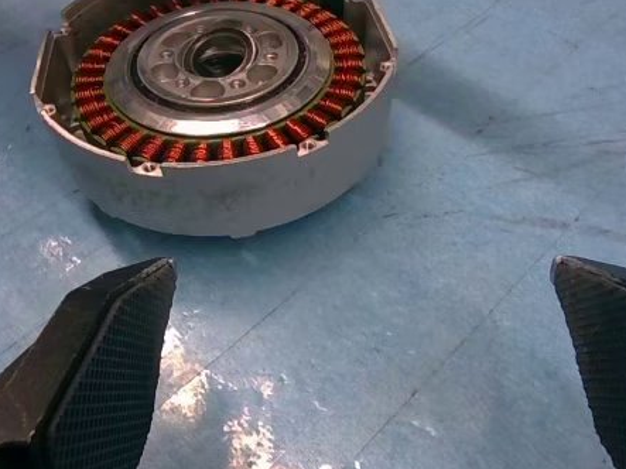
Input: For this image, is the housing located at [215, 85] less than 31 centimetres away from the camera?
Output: Yes.
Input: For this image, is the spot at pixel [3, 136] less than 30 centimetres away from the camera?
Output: Yes.
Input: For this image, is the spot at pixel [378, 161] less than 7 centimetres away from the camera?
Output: No.
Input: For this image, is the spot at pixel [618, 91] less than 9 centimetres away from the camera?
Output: No.
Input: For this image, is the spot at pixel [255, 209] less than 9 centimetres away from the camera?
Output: No.
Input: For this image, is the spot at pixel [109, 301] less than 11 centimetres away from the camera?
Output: Yes.
